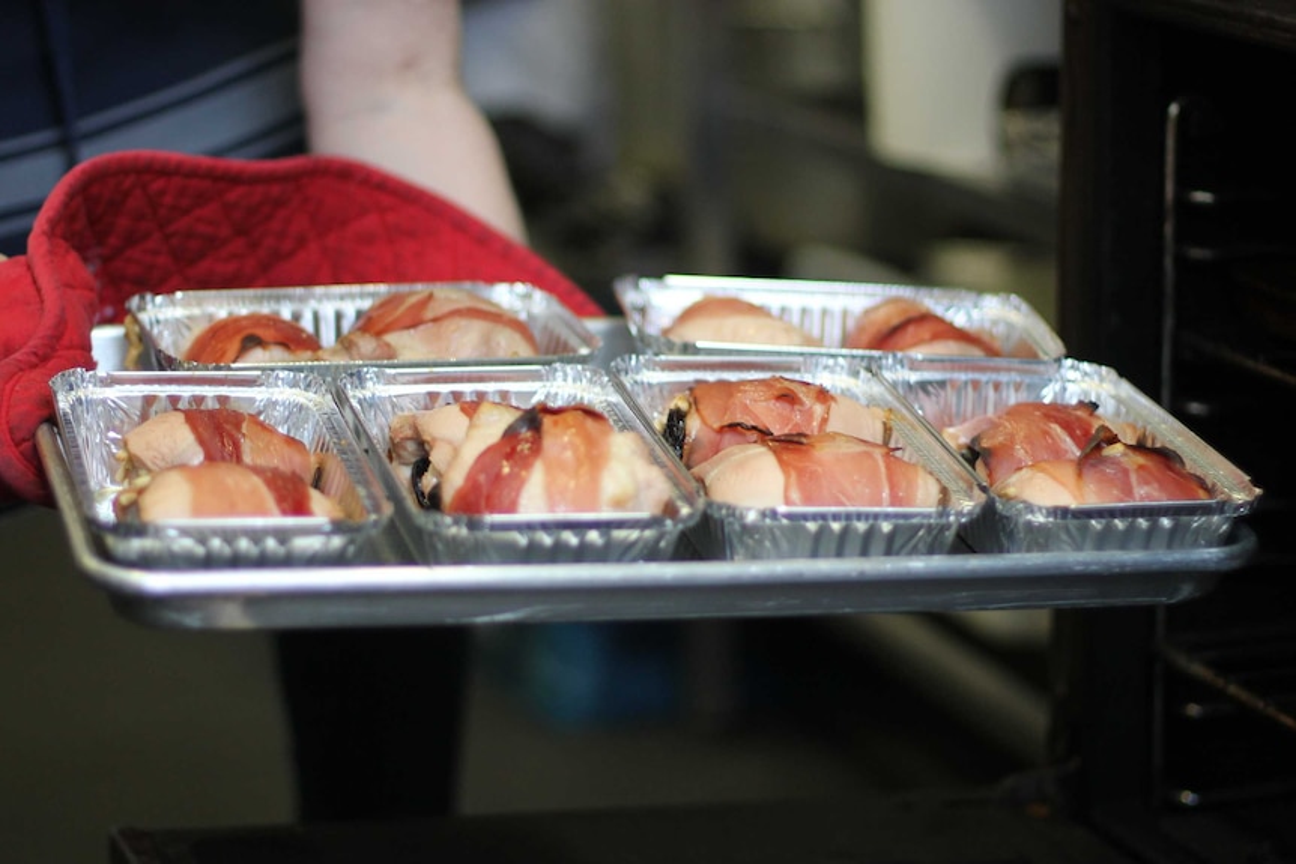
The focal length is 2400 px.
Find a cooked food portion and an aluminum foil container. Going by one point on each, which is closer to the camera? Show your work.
Cooked food portion: at (525, 462), depth ≈ 88.8 cm
Aluminum foil container: at (339, 319), depth ≈ 111.3 cm
Depths: 88.8 < 111.3
Closer: cooked food portion
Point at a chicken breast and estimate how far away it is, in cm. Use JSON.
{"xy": [817, 475], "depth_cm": 90.9}
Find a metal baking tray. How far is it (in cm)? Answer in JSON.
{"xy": [632, 580], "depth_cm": 83.3}
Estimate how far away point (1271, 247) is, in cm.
110.9
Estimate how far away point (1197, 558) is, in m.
0.89
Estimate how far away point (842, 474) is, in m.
0.91
